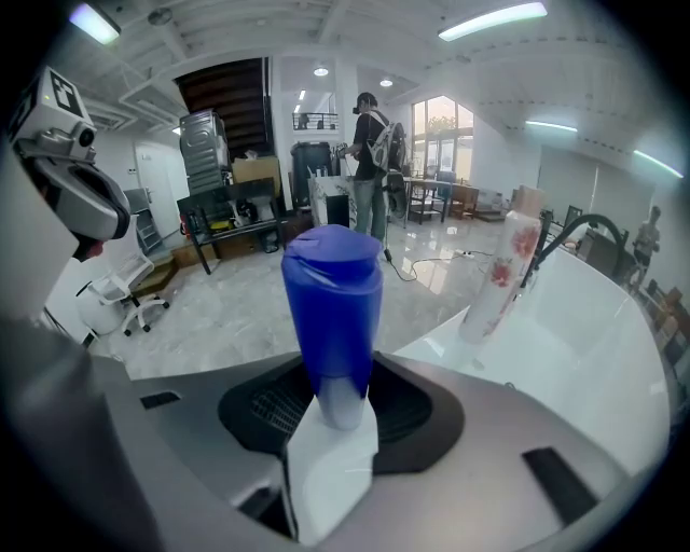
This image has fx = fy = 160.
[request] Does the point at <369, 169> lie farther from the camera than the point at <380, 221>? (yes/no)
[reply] No.
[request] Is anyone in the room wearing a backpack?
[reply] Yes, a standing person is.
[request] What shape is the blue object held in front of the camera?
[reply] It is roughly a cylinder that narrows toward the lower end.
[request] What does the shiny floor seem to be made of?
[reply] Polished marble-look tile
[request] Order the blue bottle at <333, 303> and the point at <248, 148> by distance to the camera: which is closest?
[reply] The blue bottle at <333, 303>.
